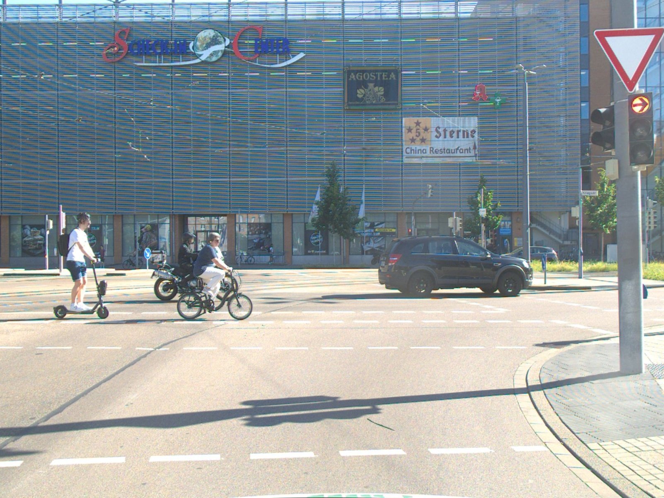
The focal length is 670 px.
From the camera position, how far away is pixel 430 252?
2094 centimetres

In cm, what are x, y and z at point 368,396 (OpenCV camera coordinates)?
(39, 148, 710)

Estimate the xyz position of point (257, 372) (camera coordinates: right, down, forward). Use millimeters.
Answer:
(-902, 1423, 8081)

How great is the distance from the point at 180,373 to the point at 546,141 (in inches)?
2435

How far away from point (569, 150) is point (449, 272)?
47.9 m

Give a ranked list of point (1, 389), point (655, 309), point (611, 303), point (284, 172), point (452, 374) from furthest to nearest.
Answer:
point (284, 172)
point (611, 303)
point (655, 309)
point (452, 374)
point (1, 389)

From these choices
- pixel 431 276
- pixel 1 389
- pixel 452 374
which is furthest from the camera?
pixel 431 276

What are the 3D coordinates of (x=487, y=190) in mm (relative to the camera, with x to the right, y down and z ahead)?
(14538, -5204, 62605)

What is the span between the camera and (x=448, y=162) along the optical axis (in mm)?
62426

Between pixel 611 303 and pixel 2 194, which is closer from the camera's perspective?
pixel 611 303

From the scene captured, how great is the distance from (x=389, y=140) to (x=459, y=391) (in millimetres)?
56342

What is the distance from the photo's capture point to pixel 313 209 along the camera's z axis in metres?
60.3

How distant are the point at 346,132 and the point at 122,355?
54923 millimetres

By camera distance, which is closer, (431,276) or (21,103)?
(431,276)

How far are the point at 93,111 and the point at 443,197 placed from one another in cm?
3366

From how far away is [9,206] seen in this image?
62.6 m

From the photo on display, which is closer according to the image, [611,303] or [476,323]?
[476,323]

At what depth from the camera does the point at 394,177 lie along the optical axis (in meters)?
62.5

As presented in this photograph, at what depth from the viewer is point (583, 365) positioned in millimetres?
8746

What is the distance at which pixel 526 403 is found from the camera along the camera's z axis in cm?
680

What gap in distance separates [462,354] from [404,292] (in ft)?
31.4

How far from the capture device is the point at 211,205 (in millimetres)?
62637

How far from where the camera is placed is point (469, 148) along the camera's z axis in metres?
62.4
